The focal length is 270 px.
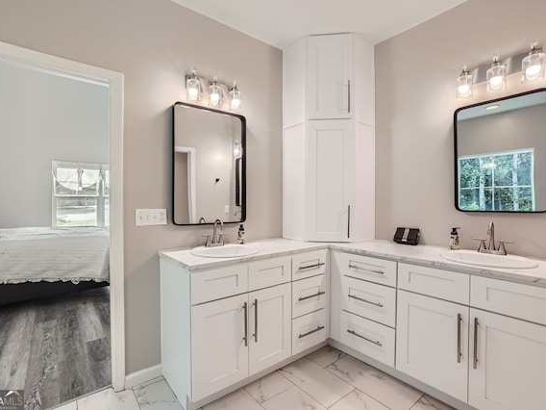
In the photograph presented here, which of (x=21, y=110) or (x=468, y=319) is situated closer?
(x=468, y=319)

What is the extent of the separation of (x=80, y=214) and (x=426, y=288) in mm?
5871

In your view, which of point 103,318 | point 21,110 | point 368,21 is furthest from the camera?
point 21,110

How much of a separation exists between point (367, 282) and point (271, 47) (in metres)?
2.27

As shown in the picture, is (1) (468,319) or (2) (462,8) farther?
(2) (462,8)

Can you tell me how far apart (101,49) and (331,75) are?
5.76ft

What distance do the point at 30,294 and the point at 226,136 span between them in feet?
9.61

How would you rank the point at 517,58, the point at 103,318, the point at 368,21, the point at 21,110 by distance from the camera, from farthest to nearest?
the point at 21,110
the point at 103,318
the point at 368,21
the point at 517,58

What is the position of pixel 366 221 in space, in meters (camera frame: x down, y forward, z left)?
(0.16, 2.50, -0.86)

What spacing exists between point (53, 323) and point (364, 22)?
158 inches

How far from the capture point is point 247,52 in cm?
242

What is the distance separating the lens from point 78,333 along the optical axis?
8.16ft

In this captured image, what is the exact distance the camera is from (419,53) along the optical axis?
2.29m

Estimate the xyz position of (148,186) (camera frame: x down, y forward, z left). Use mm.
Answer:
(-131, 1898, 875)

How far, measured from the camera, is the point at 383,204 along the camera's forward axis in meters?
2.53

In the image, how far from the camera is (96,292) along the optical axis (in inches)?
143

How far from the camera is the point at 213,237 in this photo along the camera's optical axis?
7.06 ft

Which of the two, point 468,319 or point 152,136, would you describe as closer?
point 468,319

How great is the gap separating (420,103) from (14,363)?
3752 mm

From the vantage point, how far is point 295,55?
2.54m

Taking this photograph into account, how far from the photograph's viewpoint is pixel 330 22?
7.40 ft

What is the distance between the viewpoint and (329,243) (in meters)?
2.38

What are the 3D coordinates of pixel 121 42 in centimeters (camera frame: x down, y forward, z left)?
(-107, 179, 100)
